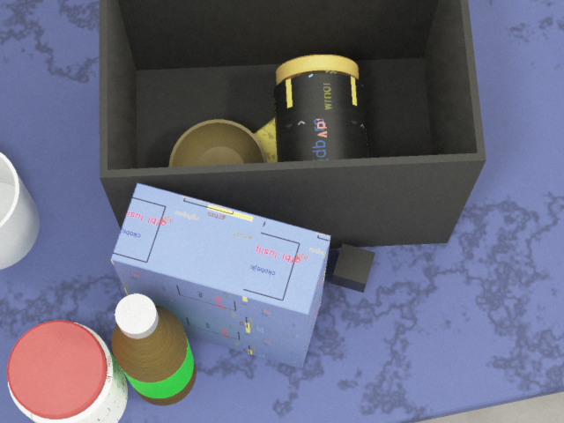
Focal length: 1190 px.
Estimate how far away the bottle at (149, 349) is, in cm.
93.3
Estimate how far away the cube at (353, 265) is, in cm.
116.1
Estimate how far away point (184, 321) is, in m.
1.040
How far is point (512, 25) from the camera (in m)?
1.205
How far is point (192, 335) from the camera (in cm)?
108.9
